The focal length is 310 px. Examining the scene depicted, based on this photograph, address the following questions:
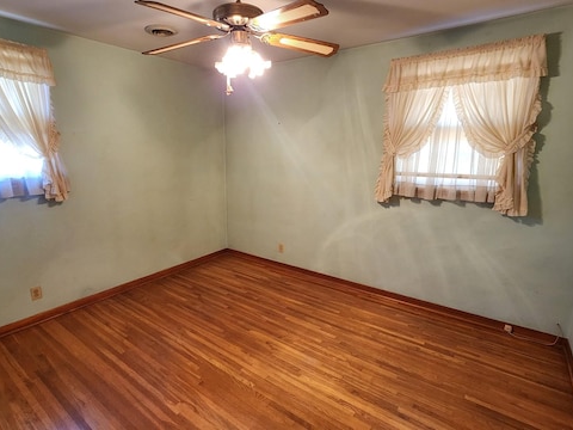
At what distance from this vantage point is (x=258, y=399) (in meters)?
1.88

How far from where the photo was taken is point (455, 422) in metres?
1.80

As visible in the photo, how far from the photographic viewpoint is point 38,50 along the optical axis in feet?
7.47

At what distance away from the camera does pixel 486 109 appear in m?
2.47

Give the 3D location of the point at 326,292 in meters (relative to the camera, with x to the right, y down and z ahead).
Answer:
(0.41, 0.82, 3.35)

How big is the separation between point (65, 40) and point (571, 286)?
441cm

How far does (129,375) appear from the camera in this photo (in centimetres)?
201

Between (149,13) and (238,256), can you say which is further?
(238,256)

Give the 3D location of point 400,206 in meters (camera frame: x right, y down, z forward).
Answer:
(1.06, -0.08, 3.03)

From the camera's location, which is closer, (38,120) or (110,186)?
(38,120)

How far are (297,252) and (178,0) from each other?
2.72m

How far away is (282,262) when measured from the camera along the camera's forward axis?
3948 mm

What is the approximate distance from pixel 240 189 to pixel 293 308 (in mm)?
1797

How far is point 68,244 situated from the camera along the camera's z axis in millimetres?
2705

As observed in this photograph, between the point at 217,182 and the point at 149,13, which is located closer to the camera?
the point at 149,13

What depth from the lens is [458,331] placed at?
8.84 feet

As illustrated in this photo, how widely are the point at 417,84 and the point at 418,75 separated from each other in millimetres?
68

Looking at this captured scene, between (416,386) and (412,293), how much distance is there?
3.77 ft

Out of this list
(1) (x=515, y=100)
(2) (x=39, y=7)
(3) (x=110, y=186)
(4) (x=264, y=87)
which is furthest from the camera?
(4) (x=264, y=87)

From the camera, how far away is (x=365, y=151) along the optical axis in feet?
10.3

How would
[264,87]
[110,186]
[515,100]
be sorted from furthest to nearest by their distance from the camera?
1. [264,87]
2. [110,186]
3. [515,100]

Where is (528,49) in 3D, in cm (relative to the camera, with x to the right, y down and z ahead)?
(167, -115, 229)

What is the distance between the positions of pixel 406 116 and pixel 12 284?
358 cm
